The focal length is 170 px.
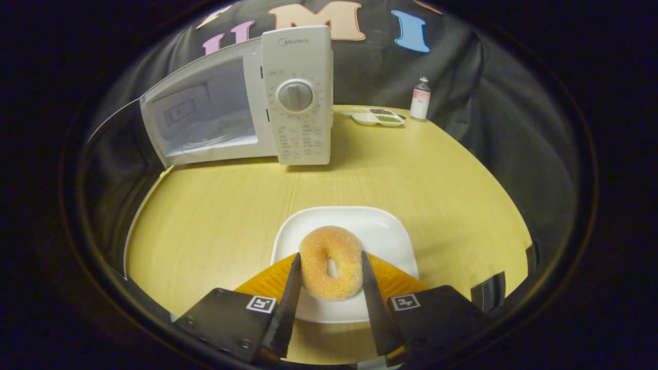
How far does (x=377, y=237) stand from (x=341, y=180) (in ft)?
0.386

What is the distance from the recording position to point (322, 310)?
11.1 cm

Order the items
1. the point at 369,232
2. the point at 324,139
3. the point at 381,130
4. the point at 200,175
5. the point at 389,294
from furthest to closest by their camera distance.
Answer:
the point at 381,130 > the point at 200,175 > the point at 324,139 > the point at 369,232 > the point at 389,294

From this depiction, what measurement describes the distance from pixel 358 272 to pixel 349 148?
27.1 cm

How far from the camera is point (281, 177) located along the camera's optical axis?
0.261 metres

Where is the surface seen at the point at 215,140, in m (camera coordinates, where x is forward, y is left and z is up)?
(0.268, 0.239, 0.115)

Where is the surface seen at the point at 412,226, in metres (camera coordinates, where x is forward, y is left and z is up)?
(0.188, -0.105, -0.056)

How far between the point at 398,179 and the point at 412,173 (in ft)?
0.127

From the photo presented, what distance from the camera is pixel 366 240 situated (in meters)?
0.170

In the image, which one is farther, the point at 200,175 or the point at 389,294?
the point at 200,175

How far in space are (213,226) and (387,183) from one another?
0.275m

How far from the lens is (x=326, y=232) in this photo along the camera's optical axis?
149 mm

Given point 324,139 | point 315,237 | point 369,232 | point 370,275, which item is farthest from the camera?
point 324,139

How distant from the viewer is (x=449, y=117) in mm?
583

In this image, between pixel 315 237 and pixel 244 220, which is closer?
pixel 315 237

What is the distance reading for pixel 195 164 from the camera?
1.010ft

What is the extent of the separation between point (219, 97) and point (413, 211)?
0.481m

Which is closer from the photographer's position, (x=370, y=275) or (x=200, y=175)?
(x=370, y=275)

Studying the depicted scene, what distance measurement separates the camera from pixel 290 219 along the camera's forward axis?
0.190 meters

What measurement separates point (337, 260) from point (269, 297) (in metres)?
0.072

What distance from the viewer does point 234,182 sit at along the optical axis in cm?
25.5

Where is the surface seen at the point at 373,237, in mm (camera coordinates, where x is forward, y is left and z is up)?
(173, -49, -62)

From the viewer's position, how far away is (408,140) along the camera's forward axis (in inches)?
14.32
